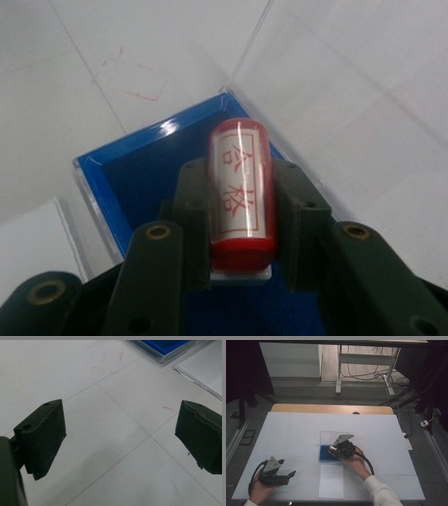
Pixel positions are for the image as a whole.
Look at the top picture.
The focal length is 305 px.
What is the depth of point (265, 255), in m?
0.08
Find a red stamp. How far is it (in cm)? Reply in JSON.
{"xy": [241, 216], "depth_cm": 7.9}
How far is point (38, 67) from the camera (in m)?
0.19
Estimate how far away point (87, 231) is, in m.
0.14
